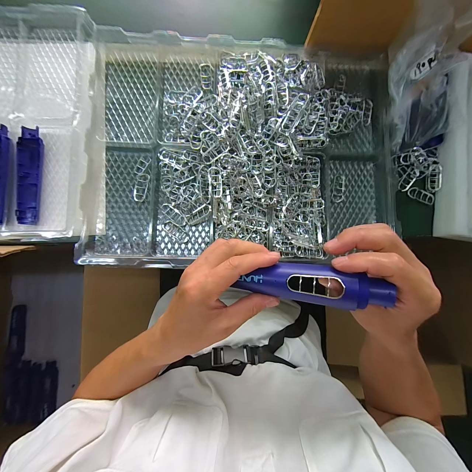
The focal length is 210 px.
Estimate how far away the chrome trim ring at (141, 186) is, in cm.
37.9
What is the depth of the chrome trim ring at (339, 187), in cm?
40.0
